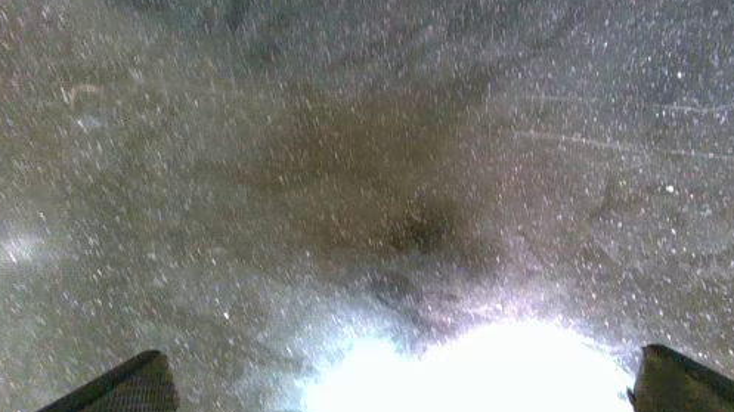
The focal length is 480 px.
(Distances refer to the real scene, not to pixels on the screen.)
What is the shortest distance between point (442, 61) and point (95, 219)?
0.196 m

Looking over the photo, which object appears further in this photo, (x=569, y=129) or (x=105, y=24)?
(x=105, y=24)

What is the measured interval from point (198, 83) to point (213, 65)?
0.040 ft

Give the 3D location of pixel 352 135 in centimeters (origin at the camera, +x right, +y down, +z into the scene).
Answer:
(-0.7, -3.6, 24.3)

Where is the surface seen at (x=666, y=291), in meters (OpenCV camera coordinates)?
(0.144, 0.041, 0.221)

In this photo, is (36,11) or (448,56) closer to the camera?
(448,56)

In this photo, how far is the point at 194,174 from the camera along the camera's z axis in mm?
250

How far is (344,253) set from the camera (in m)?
0.238

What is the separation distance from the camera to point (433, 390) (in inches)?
8.98

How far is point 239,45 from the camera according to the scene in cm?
25.3

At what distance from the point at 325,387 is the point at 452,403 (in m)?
0.062

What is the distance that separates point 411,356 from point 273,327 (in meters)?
0.069

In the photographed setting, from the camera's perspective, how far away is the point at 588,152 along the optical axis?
23.0cm

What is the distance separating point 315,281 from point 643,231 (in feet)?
0.530

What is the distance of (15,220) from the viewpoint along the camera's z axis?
258mm

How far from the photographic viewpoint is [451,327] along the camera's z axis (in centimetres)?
23.0

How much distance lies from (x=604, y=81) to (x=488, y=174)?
0.075m

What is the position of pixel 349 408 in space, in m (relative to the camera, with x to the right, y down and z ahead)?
(-0.008, 0.098, 0.231)

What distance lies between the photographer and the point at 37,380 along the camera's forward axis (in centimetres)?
24.8

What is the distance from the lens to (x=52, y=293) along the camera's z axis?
0.827 feet
